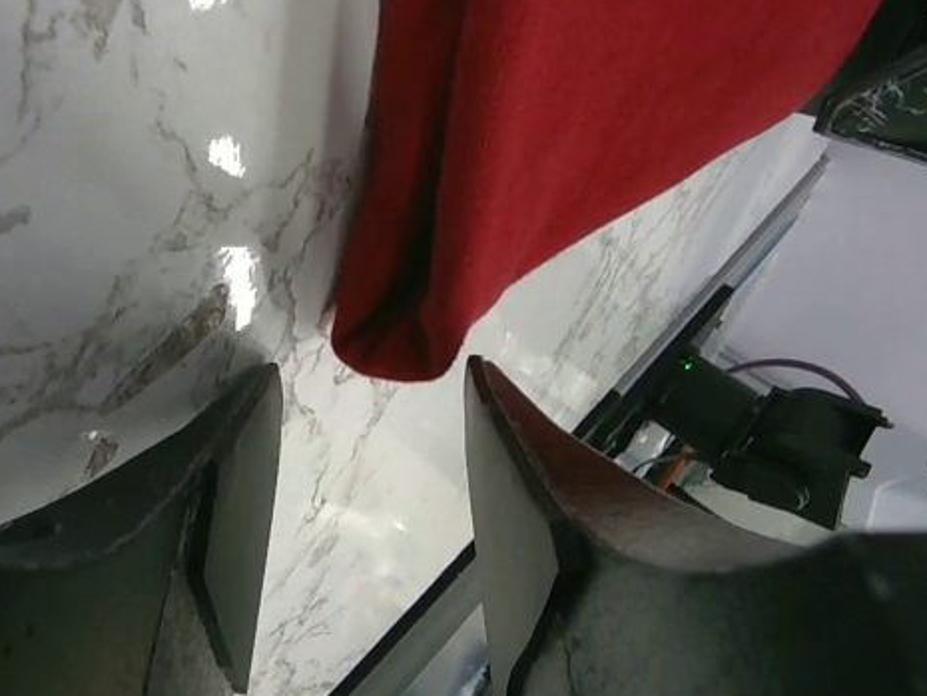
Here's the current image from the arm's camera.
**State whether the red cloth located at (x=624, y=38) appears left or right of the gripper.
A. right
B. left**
A

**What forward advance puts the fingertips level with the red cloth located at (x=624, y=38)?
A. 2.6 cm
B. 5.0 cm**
B

